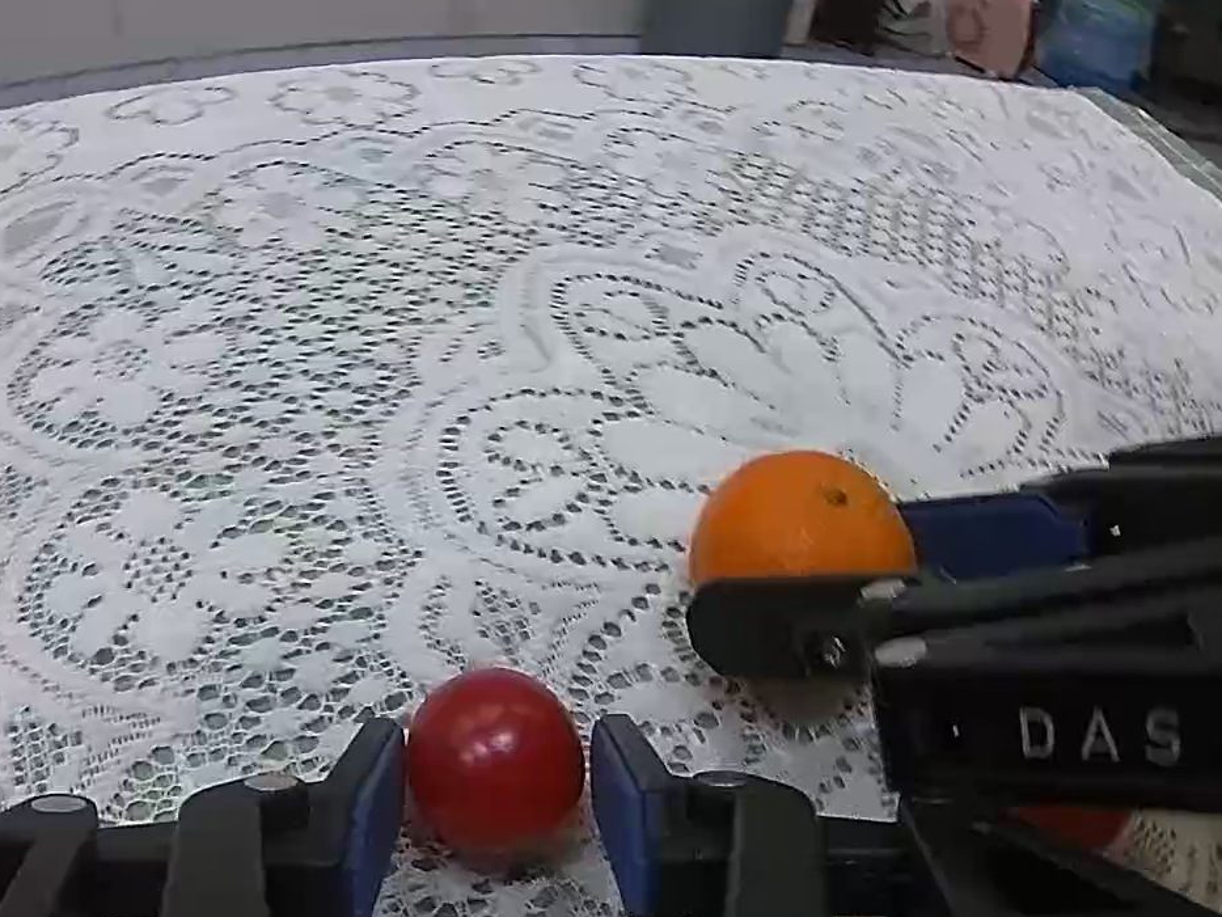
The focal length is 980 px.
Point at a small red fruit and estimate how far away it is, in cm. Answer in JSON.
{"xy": [497, 764], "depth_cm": 15.4}
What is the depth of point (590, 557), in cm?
21.7
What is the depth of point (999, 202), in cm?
39.5
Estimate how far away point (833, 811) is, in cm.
17.8
